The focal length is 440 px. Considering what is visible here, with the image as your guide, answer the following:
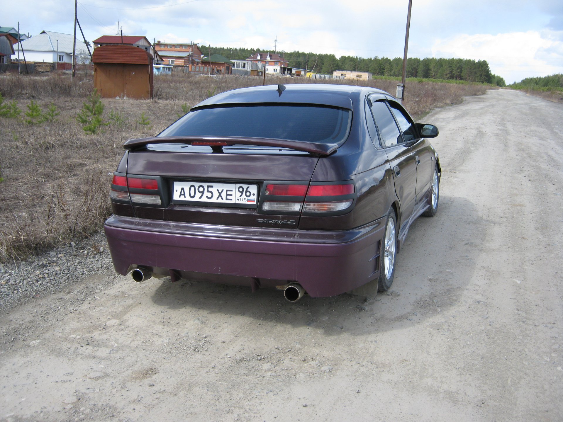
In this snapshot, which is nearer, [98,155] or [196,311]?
[196,311]

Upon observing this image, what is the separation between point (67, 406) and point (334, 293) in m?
1.61

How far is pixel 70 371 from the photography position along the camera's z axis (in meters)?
2.58

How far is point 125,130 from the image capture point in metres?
11.9

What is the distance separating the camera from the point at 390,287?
12.1 ft

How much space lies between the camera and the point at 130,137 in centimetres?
1060

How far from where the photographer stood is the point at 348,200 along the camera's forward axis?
2.72 meters

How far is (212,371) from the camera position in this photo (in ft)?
8.52

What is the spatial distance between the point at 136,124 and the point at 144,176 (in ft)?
35.4

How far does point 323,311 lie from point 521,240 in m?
2.83

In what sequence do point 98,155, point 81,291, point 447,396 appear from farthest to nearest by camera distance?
point 98,155, point 81,291, point 447,396

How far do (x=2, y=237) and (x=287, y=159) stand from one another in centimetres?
299

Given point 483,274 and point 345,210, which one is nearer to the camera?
point 345,210

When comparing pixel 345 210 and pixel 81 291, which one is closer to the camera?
pixel 345 210

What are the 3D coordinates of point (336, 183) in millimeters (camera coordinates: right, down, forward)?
(334, -167, 2684)

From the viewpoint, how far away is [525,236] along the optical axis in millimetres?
5039

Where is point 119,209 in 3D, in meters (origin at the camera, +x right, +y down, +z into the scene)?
(-1.15, -0.01, 3.15)

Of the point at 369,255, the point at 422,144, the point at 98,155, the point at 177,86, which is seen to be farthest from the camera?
the point at 177,86

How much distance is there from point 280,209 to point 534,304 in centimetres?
221

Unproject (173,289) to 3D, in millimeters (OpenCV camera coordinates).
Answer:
(-903, 657, 3723)

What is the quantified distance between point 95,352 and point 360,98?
8.66ft

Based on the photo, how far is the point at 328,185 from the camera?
2672 millimetres

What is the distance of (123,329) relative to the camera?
10.1 ft
